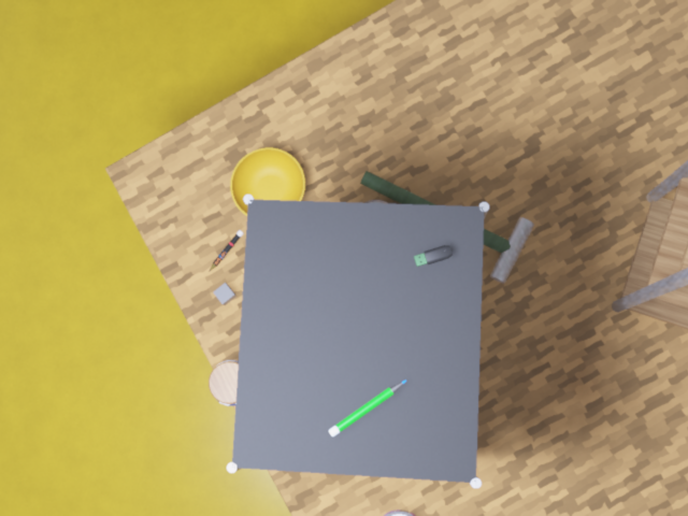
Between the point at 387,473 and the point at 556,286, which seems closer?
the point at 387,473

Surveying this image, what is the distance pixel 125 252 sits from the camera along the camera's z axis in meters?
2.539

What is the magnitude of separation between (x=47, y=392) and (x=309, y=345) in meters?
1.559

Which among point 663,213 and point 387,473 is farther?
point 663,213

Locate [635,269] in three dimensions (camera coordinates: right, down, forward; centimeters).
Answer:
(47.5, 1.8, 164.5)

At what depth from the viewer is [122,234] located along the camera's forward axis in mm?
2546

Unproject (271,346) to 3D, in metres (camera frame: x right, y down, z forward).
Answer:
(-0.083, 0.102, 1.139)

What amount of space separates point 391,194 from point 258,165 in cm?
23.6

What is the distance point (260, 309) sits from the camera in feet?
3.759

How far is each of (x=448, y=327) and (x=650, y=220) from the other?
665 millimetres

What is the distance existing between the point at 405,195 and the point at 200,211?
1.169 ft

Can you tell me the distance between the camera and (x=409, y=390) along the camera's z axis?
1.123 metres

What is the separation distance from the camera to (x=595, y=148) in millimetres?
1693

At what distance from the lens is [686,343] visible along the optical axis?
1.640 m

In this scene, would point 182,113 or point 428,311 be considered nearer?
point 428,311

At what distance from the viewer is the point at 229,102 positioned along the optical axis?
174.4 cm

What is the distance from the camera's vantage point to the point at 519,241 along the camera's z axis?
5.425 feet
